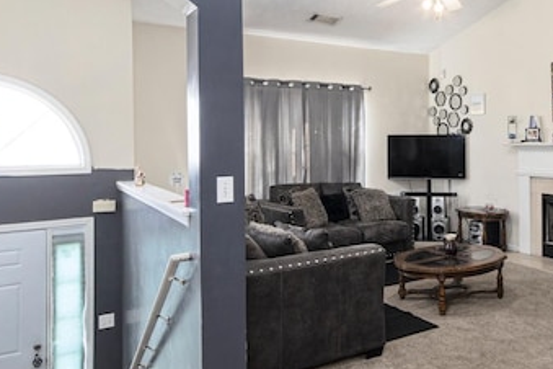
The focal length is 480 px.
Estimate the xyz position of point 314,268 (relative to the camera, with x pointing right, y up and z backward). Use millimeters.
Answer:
(252, -517, -3016)

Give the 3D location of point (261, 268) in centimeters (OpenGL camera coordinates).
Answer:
(-6, -49, -292)

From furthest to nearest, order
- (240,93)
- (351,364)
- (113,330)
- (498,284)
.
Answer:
(113,330) → (498,284) → (351,364) → (240,93)

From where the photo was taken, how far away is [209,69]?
240 centimetres

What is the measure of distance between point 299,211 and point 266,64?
206 centimetres

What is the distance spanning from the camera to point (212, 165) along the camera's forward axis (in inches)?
95.7

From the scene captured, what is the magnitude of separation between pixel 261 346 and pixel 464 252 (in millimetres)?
2346

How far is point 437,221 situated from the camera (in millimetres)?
6653

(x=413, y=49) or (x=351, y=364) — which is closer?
(x=351, y=364)

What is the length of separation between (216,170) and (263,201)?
354 centimetres

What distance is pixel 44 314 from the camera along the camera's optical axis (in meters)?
4.76

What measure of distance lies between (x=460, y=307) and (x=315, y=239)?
1430 mm

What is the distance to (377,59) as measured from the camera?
7.00m

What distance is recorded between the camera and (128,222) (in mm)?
4576

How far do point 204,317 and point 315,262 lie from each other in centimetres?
82

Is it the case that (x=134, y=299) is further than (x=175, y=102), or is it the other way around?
(x=175, y=102)

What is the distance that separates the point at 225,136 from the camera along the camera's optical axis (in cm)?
245

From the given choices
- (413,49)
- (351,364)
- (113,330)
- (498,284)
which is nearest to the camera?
(351,364)

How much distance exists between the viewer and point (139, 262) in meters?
4.10

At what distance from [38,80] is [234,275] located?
309cm

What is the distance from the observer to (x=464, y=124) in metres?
6.61

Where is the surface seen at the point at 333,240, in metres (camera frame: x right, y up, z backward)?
(0.68, -0.63, -5.45)

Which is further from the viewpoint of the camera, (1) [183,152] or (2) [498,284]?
(1) [183,152]
